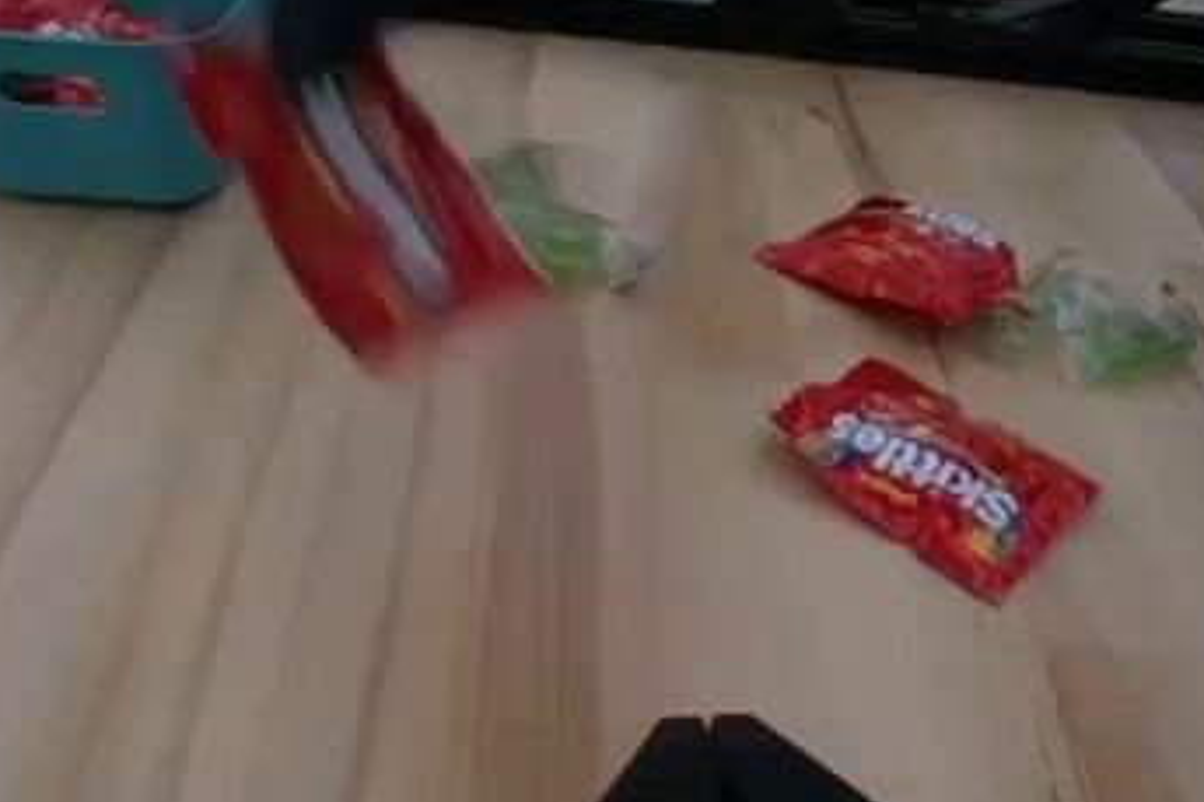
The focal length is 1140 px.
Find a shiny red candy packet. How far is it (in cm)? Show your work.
Location: (943, 478)
Edge pixels: (812, 385), (1049, 548)
Size in pixels = sqrt((1049 - 812)^2 + (548 - 385)^2) = 288 px
True size ≈ 8.2 cm
Distance = focal length * true size / size in pixels = 1140 * 8.2 / 288 = 32.5 cm
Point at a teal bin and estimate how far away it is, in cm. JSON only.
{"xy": [117, 148], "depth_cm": 36.0}
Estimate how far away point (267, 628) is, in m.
0.261
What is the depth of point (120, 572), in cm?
26.9
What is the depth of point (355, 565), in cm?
27.8
